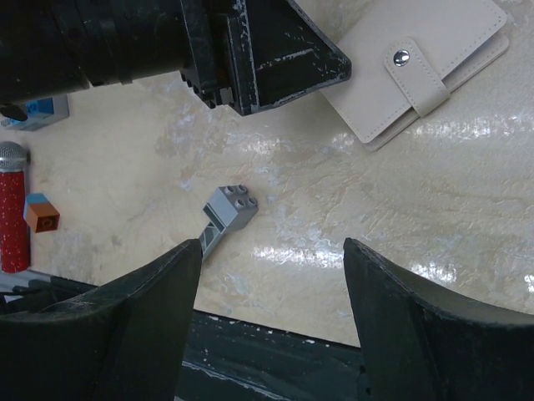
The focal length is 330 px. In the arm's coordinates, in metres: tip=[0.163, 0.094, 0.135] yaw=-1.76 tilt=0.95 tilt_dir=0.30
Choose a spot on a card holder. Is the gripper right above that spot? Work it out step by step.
Card holder: at (414, 50)
Going straight down, the gripper lands at: (362, 217)
Error right in the image ≈ 0.040 m
Error up in the image ≈ 0.110 m
Image right, in the arm's axes = (cos(yaw), sin(yaw)) = (cos(-1.76), sin(-1.76)) = (-0.188, -0.982)
Image up, in the arm's axes = (-sin(yaw), cos(yaw)) = (0.982, -0.188)
Move = error right · image right + error up · image up = 0.040 · (-0.188, -0.982) + 0.110 · (0.982, -0.188) = (0.101, -0.060) m
Target = tip + move = (0.163, 0.094) + (0.101, -0.060) = (0.264, 0.034) m
Length of the move = √(0.101² + (-0.060)²) = 0.117 m
Lined up (within 0.02 m)? 0.117 ≥ 0.02, so no
